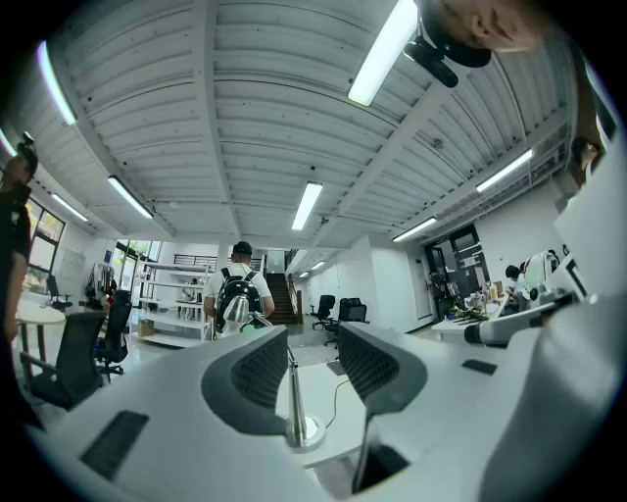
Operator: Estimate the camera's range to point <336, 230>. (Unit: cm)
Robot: Around 387.4 centimetres.
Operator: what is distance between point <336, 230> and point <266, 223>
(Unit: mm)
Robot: Just about 1794 millimetres.
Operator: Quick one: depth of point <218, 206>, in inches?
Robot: It's about 95.3 inches away.
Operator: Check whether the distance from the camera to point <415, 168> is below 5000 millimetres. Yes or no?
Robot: yes
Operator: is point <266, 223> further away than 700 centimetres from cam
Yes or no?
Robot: no
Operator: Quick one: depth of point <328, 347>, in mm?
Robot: Maybe 3182 millimetres.
